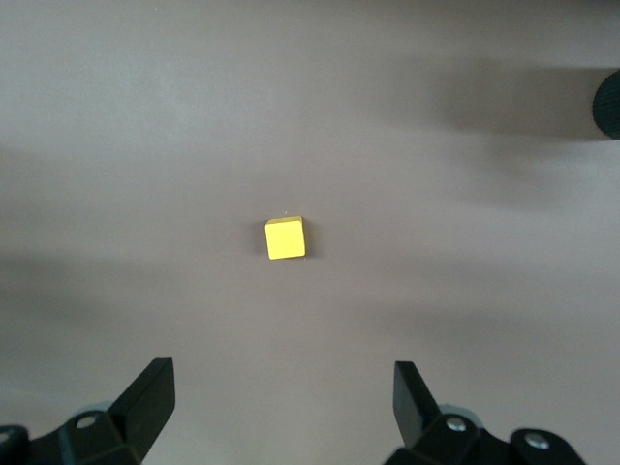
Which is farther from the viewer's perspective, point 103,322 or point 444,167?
point 103,322

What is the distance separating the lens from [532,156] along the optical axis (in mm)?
532

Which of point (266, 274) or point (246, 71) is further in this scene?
point (266, 274)

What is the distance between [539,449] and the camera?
3.64 inches

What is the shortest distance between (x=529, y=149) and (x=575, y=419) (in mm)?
445

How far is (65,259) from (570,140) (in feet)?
2.531

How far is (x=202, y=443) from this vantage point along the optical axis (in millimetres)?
632

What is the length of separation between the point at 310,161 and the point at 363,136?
0.084 meters

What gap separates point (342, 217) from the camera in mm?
556

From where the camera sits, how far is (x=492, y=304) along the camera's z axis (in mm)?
573

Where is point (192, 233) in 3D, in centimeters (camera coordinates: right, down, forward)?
(-18.2, 0.0, 56.6)

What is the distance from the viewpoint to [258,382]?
0.608 meters

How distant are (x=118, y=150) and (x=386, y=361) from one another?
0.519 metres

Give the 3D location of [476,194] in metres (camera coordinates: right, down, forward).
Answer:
(0.238, -0.058, 0.544)

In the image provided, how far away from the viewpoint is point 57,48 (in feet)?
1.716

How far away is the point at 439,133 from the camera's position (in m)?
0.530

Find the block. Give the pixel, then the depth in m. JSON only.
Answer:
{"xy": [284, 239], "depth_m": 0.512}
